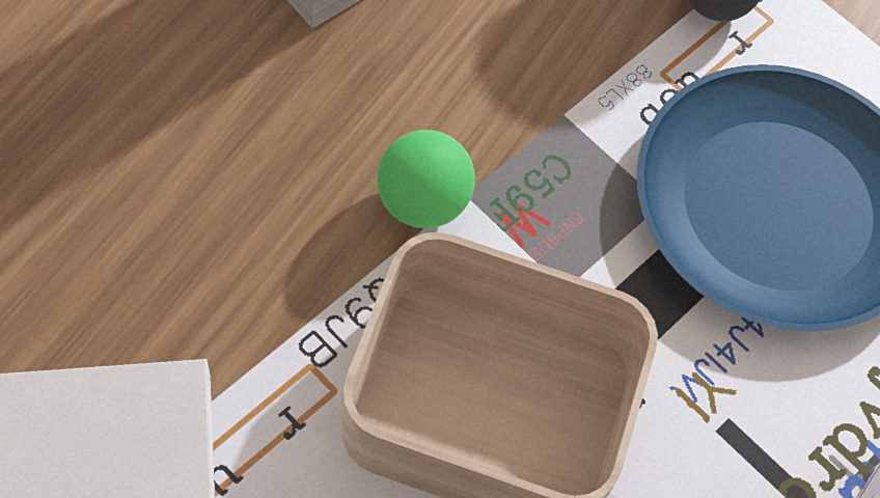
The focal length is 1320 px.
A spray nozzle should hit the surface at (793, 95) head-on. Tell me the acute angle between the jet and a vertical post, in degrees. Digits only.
26

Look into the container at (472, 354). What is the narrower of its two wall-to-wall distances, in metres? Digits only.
0.088

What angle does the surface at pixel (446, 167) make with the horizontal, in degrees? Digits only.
25

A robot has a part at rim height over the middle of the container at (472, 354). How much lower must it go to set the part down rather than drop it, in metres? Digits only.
0.044

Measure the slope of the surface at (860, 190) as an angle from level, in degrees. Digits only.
0

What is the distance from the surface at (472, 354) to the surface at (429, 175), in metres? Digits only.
0.080

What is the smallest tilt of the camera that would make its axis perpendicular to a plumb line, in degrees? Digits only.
63

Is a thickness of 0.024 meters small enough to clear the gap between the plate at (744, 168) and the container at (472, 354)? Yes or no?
Yes.

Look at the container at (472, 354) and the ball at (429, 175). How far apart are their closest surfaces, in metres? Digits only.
0.018

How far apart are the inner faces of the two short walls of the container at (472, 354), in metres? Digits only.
0.108

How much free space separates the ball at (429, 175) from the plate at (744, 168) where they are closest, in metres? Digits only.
0.076

